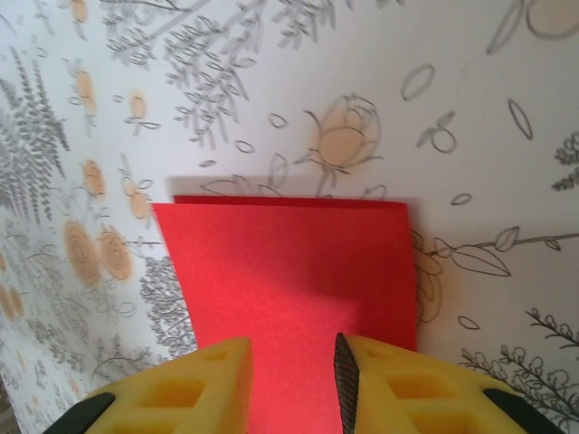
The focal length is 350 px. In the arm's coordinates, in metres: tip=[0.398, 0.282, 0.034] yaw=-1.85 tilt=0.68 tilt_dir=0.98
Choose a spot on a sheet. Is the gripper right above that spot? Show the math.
Sheet: at (289, 272)
Going straight down, the gripper lands at: (334, 319)
Offset right in the picture ≈ -0.016 m
Offset up in the picture ≈ 0.012 m
Picture right, in the arm's axes = (cos(yaw), sin(yaw)) = (cos(-1.85), sin(-1.85)) = (-0.276, -0.961)
Picture up, in the arm's axes = (-sin(yaw), cos(yaw)) = (0.961, -0.276)
Move = offset right × picture right + offset up × picture up = -0.016 × (-0.276, -0.961) + 0.012 × (0.961, -0.276) = (0.016, 0.012) m
Target = tip + move = (0.398, 0.282) + (0.016, 0.012) = (0.414, 0.294) m
Length of the move = √(0.016² + 0.012²) = 0.02000 m
Lined up (within 0.02 m)? 0.02000 ≥ 0.02, so no
